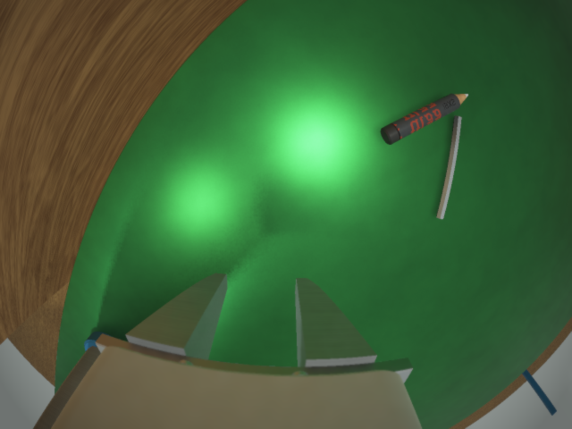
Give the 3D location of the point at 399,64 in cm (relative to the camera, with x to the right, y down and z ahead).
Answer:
(8.1, -10.7, 13.5)

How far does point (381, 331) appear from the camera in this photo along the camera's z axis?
206mm

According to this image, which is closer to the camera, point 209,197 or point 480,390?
point 209,197

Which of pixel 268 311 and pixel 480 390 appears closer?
pixel 268 311

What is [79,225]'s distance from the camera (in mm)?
695

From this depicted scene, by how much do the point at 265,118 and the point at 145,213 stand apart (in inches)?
4.65

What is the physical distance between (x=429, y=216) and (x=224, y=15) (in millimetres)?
755

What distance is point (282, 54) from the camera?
0.136 meters

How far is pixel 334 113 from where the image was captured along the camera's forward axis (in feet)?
0.487

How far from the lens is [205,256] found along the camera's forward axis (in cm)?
18.0

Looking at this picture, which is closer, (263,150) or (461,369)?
(263,150)

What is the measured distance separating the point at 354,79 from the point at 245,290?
179 millimetres

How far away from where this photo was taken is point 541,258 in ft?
0.617

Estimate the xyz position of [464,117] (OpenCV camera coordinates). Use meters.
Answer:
(0.142, -0.077, 0.145)

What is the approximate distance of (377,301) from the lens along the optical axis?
0.637 feet

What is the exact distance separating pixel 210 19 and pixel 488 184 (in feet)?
2.408

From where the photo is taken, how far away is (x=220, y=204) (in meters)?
0.167

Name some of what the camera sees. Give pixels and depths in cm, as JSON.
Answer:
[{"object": "marker", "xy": [421, 118], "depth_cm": 13.5}]
